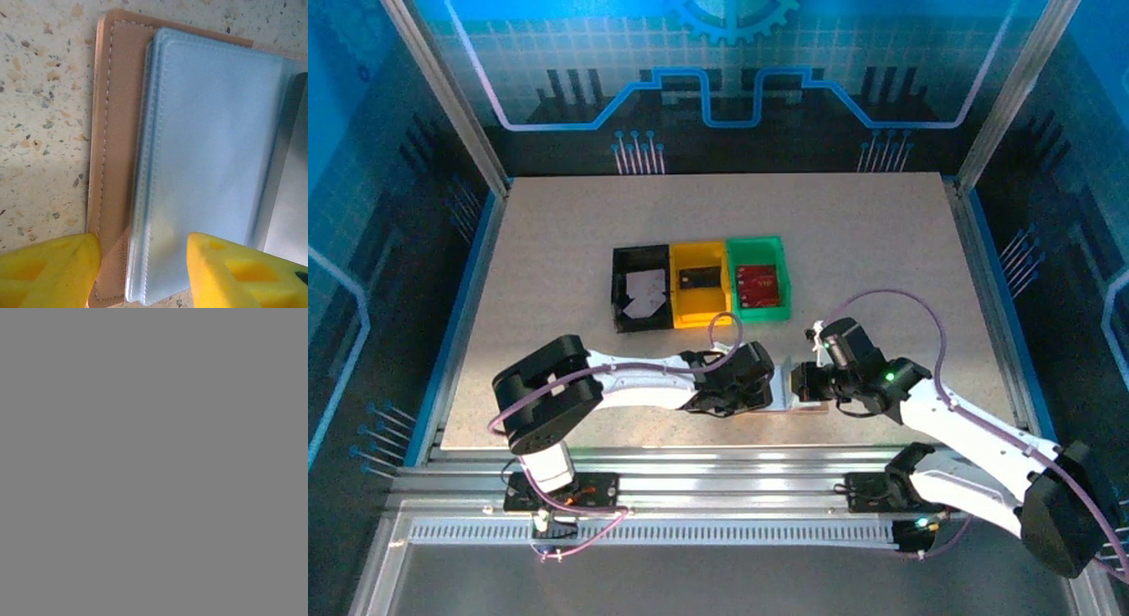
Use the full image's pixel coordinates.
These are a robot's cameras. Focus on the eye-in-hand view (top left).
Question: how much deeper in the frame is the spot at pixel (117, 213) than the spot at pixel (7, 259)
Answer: 2.1 cm more distance.

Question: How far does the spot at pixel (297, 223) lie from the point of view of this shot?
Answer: Roughly 10.1 cm from the viewpoint.

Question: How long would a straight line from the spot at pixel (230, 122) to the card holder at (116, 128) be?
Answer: It's about 4.1 cm.

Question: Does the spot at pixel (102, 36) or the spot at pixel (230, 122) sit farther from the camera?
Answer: The spot at pixel (230, 122), I'd say.

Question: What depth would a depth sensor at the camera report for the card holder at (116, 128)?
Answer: Looks like 7.8 cm.

